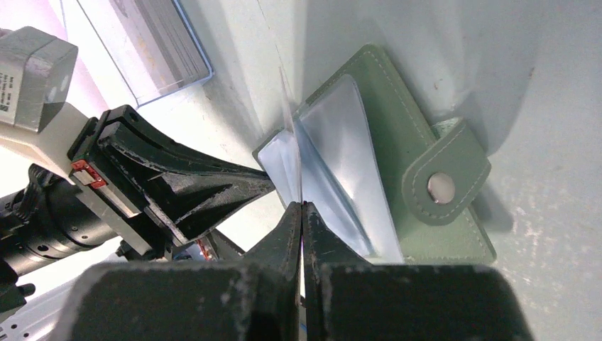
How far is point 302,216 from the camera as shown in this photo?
0.121 meters

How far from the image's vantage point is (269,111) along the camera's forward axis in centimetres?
21.2

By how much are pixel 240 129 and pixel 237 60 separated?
65 mm

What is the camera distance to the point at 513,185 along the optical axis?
0.114m

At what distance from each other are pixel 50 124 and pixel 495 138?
8.80 inches

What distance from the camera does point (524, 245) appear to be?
0.402 ft

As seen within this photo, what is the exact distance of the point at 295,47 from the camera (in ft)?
0.530

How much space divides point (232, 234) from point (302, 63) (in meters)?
0.338

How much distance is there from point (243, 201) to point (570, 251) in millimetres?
200

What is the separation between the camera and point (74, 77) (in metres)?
0.676

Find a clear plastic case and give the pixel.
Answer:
[141,49]

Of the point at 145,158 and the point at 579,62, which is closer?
the point at 579,62

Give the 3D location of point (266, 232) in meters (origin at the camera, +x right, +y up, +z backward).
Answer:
(-0.041, -0.067, -0.339)

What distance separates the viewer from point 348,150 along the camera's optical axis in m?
0.156

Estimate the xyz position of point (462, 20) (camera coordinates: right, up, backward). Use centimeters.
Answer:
(5.2, 4.9, -9.9)

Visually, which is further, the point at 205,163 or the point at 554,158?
the point at 205,163

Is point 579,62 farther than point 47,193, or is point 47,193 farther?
point 47,193

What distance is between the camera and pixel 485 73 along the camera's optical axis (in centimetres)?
10.2
